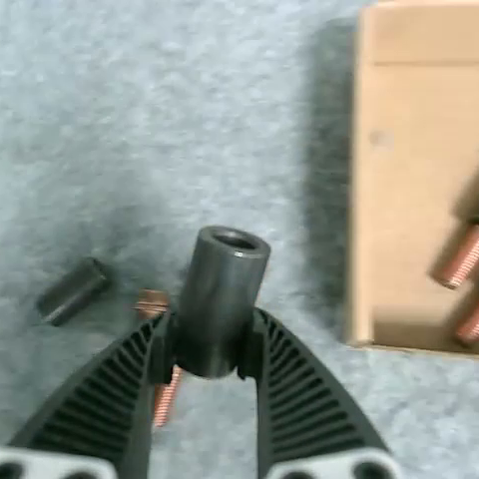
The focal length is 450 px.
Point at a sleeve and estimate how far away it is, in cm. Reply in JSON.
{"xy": [220, 289], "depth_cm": 10.9}
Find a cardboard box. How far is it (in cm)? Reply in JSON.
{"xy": [398, 35], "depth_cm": 22.1}
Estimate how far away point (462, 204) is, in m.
0.217
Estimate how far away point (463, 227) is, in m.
0.214
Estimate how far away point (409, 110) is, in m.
0.234
